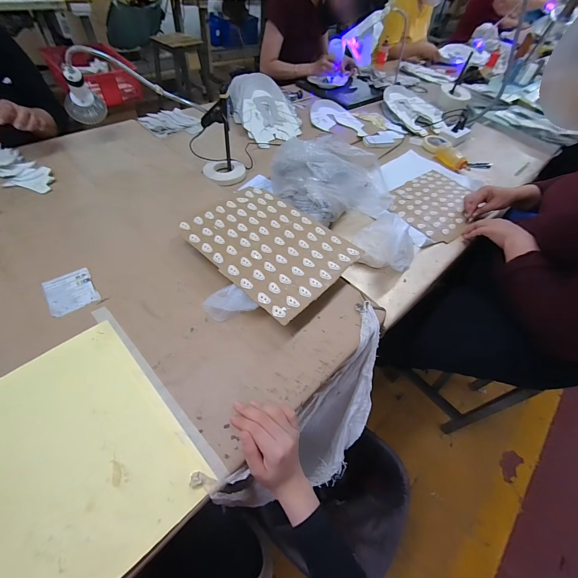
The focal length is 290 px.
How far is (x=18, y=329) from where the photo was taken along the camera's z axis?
0.448 meters

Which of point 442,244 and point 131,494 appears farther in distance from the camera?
point 442,244

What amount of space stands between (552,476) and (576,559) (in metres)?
0.222

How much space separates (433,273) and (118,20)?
239.7cm

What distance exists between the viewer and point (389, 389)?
1160mm

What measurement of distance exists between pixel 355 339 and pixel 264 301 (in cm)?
16.9

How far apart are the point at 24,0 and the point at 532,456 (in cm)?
312.8

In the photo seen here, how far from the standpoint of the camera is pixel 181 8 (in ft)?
6.607

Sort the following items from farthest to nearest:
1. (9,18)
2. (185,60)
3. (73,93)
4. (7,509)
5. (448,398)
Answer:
1. (185,60)
2. (9,18)
3. (448,398)
4. (73,93)
5. (7,509)

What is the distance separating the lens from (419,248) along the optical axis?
704 mm

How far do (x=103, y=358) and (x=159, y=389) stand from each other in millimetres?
98

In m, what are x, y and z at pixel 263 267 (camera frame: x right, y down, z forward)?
(-0.046, -0.038, 0.523)

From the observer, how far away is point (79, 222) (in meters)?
0.604

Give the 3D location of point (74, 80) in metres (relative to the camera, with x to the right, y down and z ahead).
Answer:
(-0.458, -0.445, 0.619)

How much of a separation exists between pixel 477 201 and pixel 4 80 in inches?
48.51

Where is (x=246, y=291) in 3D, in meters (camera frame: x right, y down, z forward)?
(-0.073, 0.004, 0.492)

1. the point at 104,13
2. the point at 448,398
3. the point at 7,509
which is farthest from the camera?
the point at 104,13

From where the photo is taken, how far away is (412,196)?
0.830 m

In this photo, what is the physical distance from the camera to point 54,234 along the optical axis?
56.8 centimetres

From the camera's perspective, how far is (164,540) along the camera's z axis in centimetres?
32.4

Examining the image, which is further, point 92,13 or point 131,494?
point 92,13

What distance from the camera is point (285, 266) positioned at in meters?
0.531

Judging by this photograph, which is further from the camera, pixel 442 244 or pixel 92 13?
pixel 92 13
